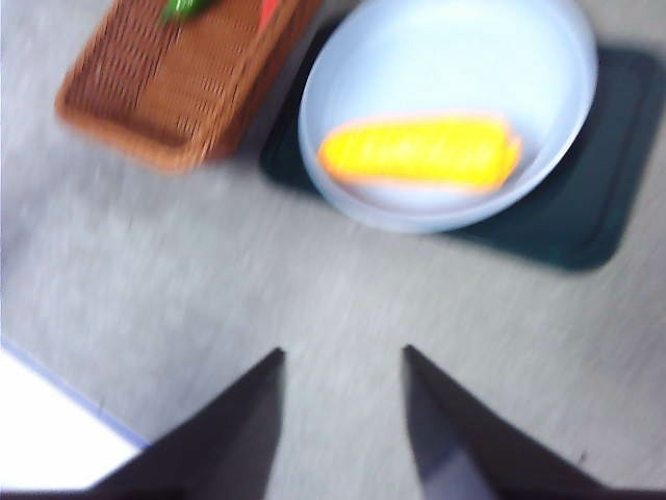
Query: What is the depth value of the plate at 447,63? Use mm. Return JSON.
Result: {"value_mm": 355}
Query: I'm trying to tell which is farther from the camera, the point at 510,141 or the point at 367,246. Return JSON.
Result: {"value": "point at 367,246"}
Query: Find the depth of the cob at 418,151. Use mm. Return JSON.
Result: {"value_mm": 296}
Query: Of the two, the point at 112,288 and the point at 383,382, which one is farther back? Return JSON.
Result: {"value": "point at 112,288"}
